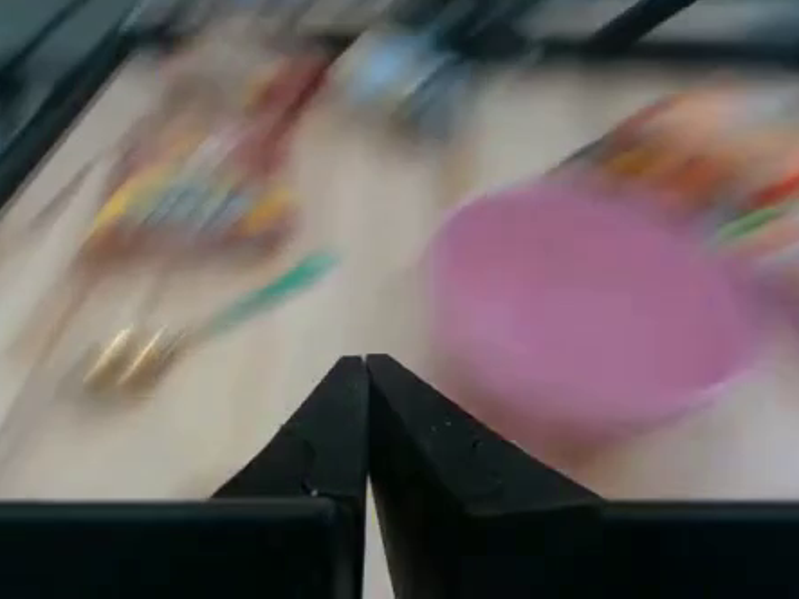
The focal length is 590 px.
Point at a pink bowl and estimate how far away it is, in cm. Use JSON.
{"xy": [596, 327], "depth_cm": 32.0}
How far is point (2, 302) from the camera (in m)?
0.364
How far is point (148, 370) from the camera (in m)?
0.313
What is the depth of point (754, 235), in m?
0.338
